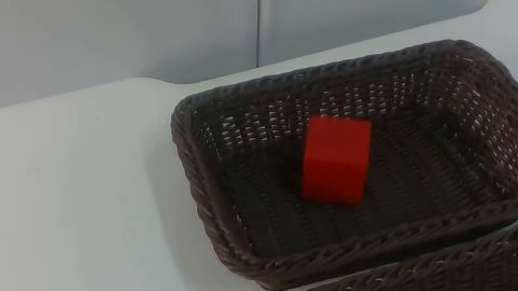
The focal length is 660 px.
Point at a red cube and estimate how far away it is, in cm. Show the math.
Pixel: (338, 142)
Edge pixels: (333, 201), (339, 117)
Span in pixels = √((339 − 333)² + (201 − 117)²) = 84 px
Physical span ≈ 6.8 cm
Depth = focal length × physical span ÷ span in pixels = 660 × 6.8 ÷ 84 = 53.4 cm
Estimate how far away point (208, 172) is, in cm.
50.2
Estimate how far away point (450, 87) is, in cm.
60.2
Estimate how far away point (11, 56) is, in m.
0.60
